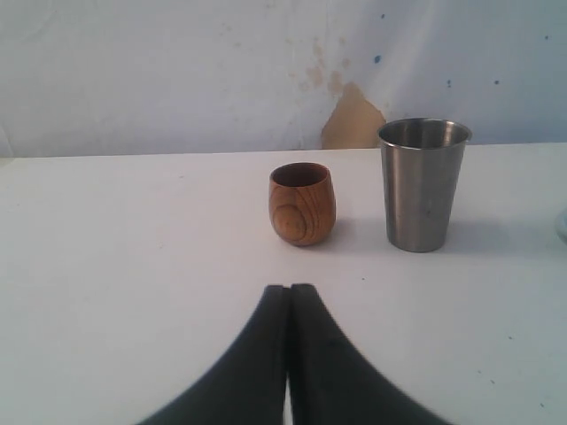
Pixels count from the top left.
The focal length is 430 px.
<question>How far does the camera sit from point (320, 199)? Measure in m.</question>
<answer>0.434 m</answer>
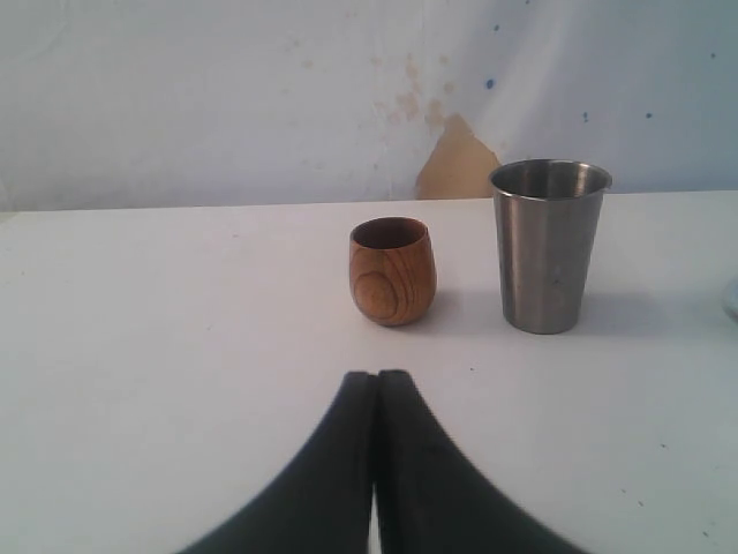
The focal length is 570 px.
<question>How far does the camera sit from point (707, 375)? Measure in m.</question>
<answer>0.405 m</answer>
